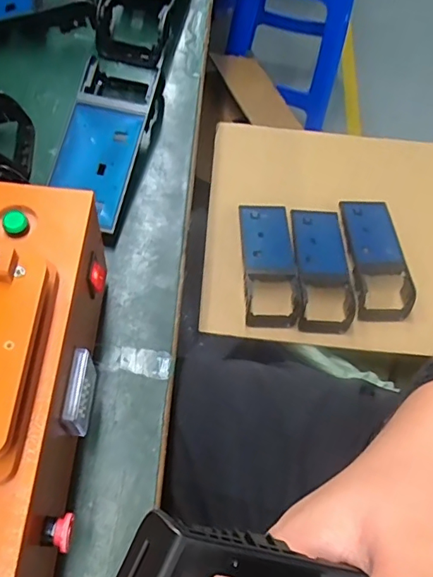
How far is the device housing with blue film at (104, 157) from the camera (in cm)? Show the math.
Opposite edges: (160, 63), (106, 233)
True size ≈ 18.3 cm
Size in the image = √((160 − 106)² + (233 − 63)²) = 178 px
Focal length ≈ 490 px
Depth = focal length × true size / size in the image = 490 × 18.3 / 178 = 50.4 cm
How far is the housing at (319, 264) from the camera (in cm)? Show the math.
Opposite edges: (319, 212), (328, 334)
True size ≈ 18.8 cm
Size in the image = √((328 − 319)² + (334 − 212)²) = 122 px
Depth = focal length × true size / size in the image = 490 × 18.8 / 122 = 75.5 cm
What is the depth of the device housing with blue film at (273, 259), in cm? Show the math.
Opposite edges: (266, 206), (274, 328)
True size ≈ 19.0 cm
Size in the image = √((274 − 266)² + (328 − 206)²) = 122 px
Depth = focal length × true size / size in the image = 490 × 19.0 / 122 = 76.3 cm
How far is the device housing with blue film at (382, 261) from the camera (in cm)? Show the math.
Opposite edges: (369, 202), (390, 321)
True size ≈ 19.0 cm
Size in the image = √((390 − 369)² + (321 − 202)²) = 121 px
Depth = focal length × true size / size in the image = 490 × 19.0 / 121 = 76.9 cm
